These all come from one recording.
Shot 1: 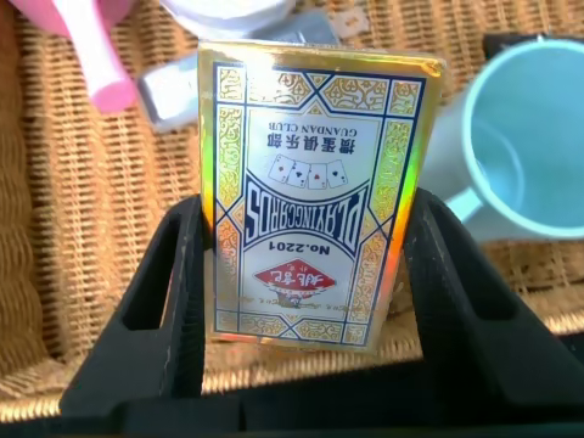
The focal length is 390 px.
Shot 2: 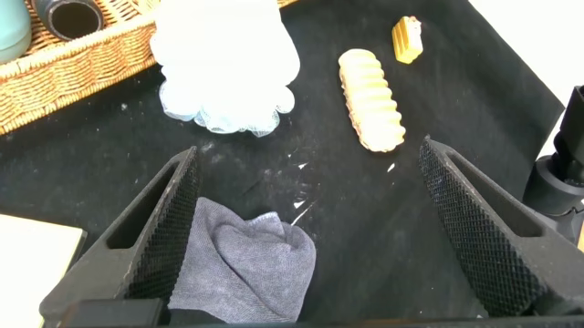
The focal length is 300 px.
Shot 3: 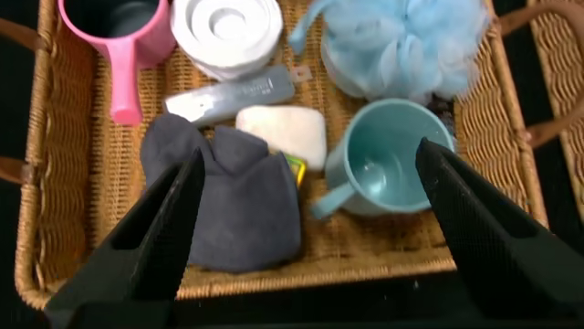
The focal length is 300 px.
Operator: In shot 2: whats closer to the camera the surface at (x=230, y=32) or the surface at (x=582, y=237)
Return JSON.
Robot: {"result": "surface at (x=230, y=32)"}
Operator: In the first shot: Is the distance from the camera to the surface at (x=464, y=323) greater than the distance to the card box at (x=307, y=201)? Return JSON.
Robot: {"result": false}
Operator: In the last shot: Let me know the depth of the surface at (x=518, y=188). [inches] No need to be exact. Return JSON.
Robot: {"result_in": 10}
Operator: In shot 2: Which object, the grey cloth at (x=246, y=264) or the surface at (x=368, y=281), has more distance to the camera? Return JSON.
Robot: {"result": "surface at (x=368, y=281)"}
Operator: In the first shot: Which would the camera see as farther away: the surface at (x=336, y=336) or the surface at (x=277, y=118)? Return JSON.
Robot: {"result": "surface at (x=336, y=336)"}
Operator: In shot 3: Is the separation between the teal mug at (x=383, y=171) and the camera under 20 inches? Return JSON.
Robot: {"result": true}
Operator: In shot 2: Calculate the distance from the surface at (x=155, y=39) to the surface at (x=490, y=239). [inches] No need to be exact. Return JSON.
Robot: {"result_in": 11}
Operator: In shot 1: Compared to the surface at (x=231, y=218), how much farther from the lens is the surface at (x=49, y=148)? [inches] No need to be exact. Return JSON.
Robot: {"result_in": 5}
